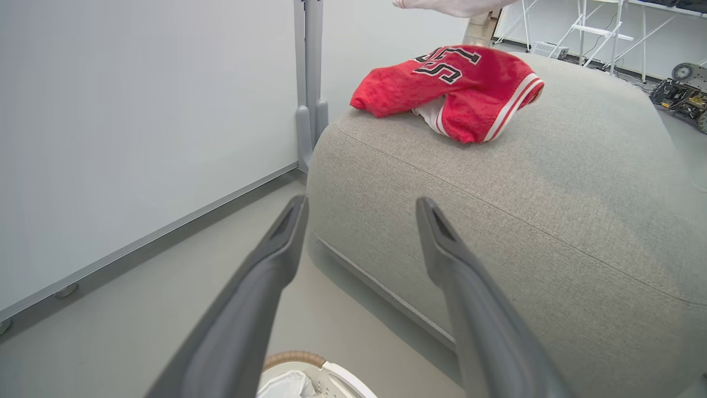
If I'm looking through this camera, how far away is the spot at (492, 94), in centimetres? 34 centimetres
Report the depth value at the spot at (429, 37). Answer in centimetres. 107 centimetres
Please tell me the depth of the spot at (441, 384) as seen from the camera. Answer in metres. 0.44 metres
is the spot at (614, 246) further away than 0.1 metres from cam Yes
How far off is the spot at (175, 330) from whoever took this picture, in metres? 0.46 metres
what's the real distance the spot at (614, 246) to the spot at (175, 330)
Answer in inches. 25 inches
